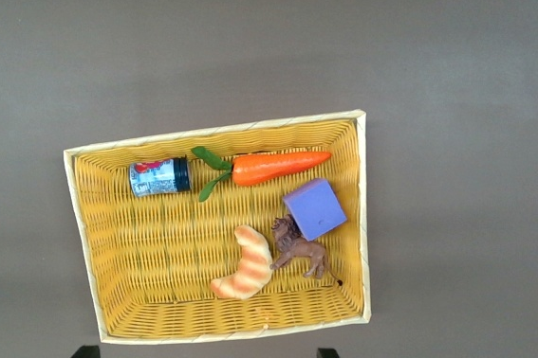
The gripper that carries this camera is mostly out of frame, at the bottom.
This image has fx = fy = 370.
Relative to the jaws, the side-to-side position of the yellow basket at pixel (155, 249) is 0.109 metres left.
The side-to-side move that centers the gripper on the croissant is 0.040 metres right.
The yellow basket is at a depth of 0.557 metres.
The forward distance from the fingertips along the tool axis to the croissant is 0.358 metres.
